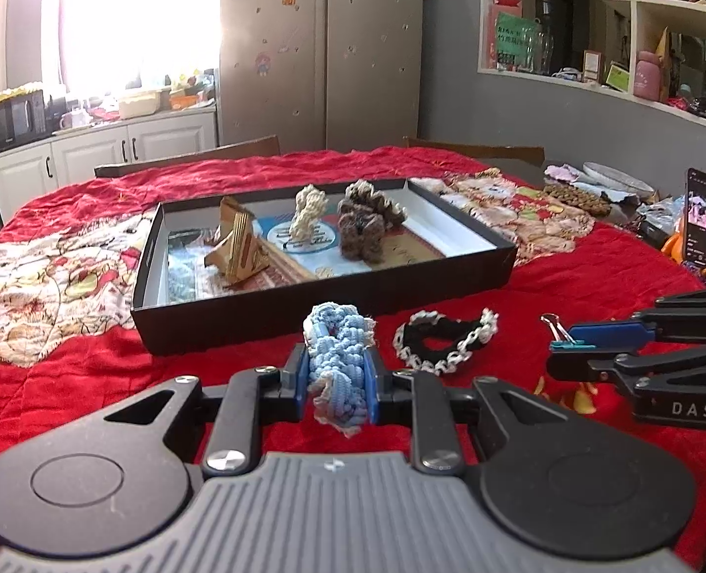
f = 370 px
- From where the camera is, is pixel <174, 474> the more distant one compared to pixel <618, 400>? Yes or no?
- No
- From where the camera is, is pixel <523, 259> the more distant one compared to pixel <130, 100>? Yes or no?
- No
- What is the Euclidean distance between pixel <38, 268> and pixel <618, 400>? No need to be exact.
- 0.57 meters
